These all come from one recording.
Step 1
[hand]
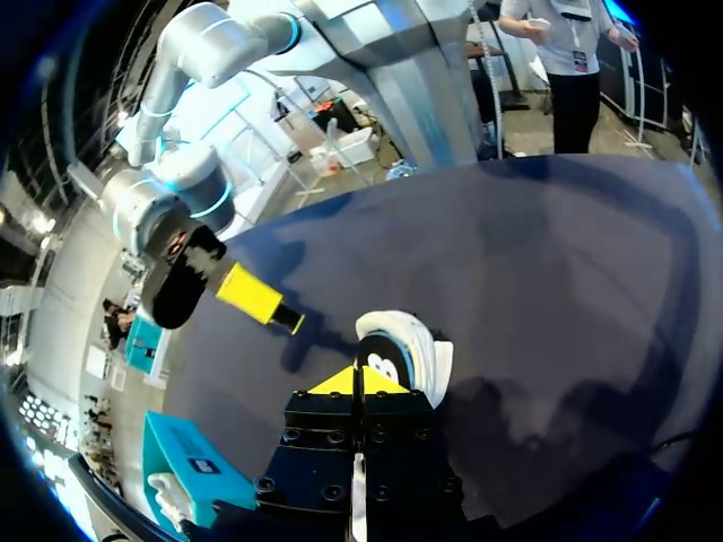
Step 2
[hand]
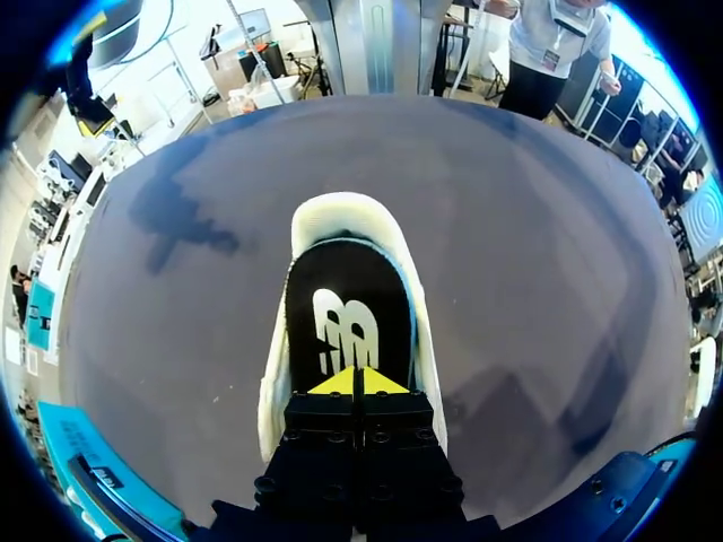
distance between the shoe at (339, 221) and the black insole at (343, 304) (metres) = 0.03
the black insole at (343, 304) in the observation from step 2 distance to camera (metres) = 0.10
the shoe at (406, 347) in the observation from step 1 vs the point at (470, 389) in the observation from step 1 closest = shoe at (406, 347) in the observation from step 1
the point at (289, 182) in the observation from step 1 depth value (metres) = 2.82
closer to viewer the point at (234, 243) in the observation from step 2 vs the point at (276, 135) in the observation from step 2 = point at (234, 243) in the observation from step 2
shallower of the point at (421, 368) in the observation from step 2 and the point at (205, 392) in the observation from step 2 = point at (421, 368) in the observation from step 2
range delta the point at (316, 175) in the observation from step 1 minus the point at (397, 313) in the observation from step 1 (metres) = 2.32
